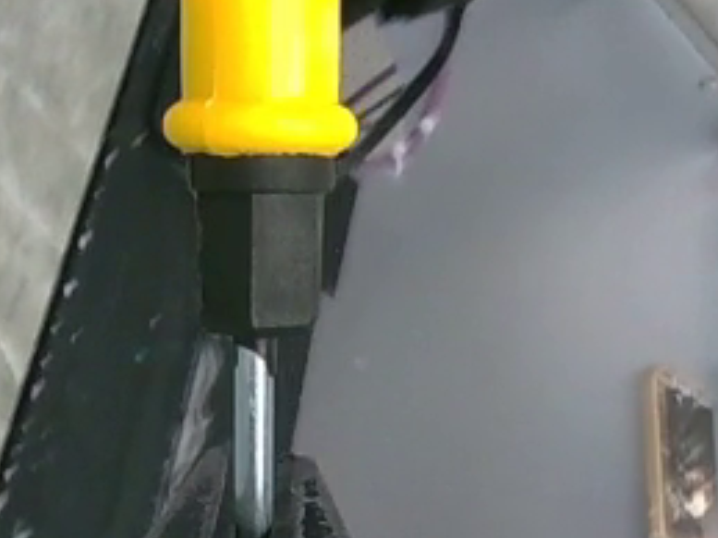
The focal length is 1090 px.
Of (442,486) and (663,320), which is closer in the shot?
(442,486)

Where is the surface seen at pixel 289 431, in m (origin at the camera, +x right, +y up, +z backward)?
(-0.029, -0.067, -0.443)

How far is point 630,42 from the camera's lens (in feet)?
2.614

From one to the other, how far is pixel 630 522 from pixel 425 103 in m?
0.265

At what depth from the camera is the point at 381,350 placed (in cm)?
50.3

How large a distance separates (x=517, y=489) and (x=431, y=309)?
10.3 centimetres

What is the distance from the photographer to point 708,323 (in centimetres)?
76.7

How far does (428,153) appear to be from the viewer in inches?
22.57

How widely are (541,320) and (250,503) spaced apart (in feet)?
1.668

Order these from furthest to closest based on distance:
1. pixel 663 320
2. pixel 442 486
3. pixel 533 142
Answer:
1. pixel 663 320
2. pixel 533 142
3. pixel 442 486

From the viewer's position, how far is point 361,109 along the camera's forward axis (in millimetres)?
544

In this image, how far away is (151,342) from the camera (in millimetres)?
408

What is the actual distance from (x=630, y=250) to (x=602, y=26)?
0.547 feet

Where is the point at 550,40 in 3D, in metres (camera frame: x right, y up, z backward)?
(0.121, 0.144, -0.709)

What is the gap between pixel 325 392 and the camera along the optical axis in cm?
46.9

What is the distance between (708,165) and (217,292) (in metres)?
0.786

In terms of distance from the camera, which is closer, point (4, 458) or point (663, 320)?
point (4, 458)

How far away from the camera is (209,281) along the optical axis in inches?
4.31

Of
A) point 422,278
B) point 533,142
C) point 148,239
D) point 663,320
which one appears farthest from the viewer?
point 663,320

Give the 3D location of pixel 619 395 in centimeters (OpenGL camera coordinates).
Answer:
(15.5, -7.6, -65.1)

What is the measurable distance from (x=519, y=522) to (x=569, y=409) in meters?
0.087

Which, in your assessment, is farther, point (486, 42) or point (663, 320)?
point (663, 320)

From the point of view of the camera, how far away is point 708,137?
33.57 inches
